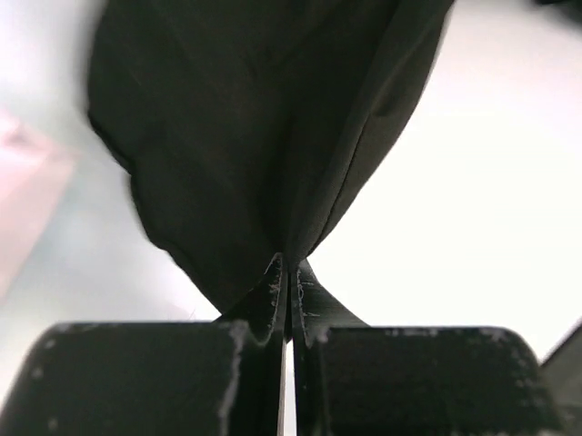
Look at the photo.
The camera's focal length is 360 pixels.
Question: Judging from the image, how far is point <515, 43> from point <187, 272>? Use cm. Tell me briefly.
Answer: 27.8 cm

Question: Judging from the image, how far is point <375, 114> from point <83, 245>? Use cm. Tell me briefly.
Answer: 21.1 cm

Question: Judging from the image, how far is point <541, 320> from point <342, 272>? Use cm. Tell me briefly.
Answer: 20.5 cm

